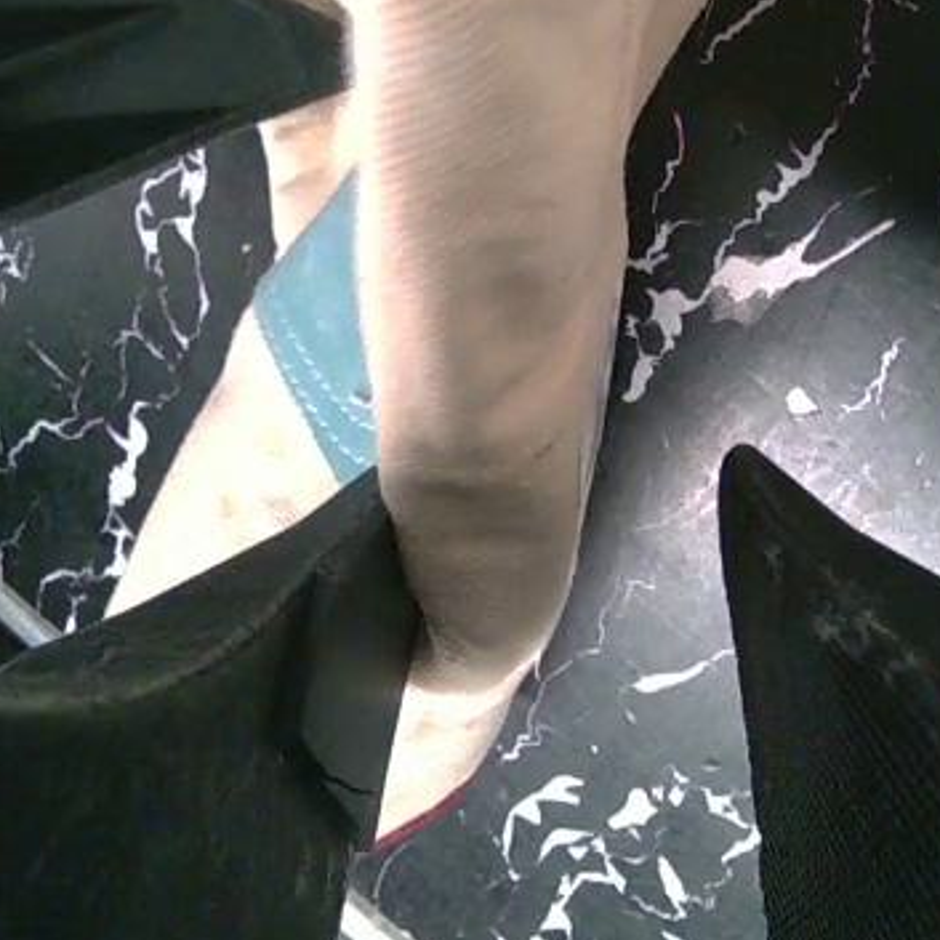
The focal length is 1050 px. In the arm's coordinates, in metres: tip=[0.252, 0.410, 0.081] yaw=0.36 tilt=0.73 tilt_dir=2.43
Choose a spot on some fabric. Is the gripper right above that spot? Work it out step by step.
Fabric: pixel (491, 206)
Spot straight below the gripper: (578, 468)
Offset right in the image ≈ 0.003 m
Offset up in the image ≈ 0.040 m
Image right, in the arm's axes = (cos(yaw), sin(yaw)) = (cos(0.36), sin(0.36)) = (0.936, 0.352)
Image up, in the arm's axes = (-sin(yaw), cos(yaw)) = (-0.352, 0.936)
Move = offset right × image right + offset up × image up = 0.003 × (0.936, 0.352) + 0.040 × (-0.352, 0.936) = (-0.011, 0.038) m
Target = tip + move = (0.252, 0.410) + (-0.011, 0.038) = (0.241, 0.448) m
Length of the move = √((-0.011)² + 0.038²) = 0.040 m
Lined up (within 0.02 m)? 0.040 ≥ 0.02, so no
